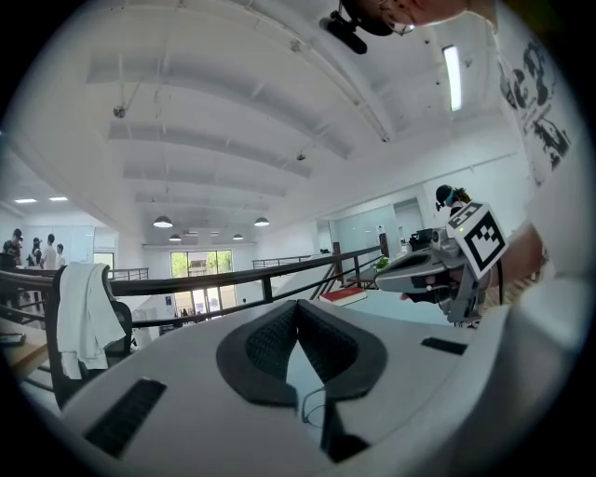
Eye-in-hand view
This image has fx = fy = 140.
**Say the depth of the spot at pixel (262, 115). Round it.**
~241 centimetres

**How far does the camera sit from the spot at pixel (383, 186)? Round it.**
~353 centimetres

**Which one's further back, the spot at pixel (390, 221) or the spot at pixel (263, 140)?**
the spot at pixel (390, 221)

